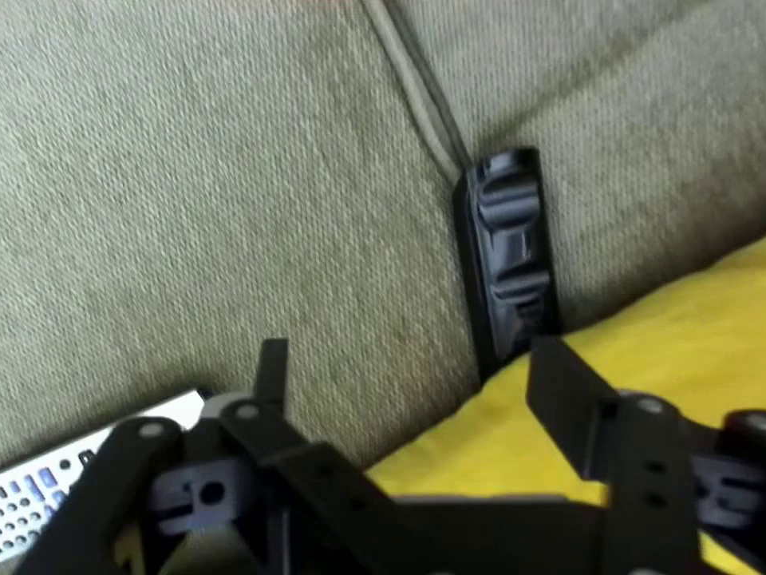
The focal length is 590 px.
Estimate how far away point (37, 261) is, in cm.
30.2
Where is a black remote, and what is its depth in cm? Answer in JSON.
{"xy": [510, 255], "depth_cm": 29.1}
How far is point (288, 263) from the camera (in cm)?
30.8
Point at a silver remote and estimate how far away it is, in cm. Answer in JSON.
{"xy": [7, 507], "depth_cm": 33.3}
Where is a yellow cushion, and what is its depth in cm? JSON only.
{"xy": [708, 336], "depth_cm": 25.2}
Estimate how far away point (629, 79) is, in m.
0.28
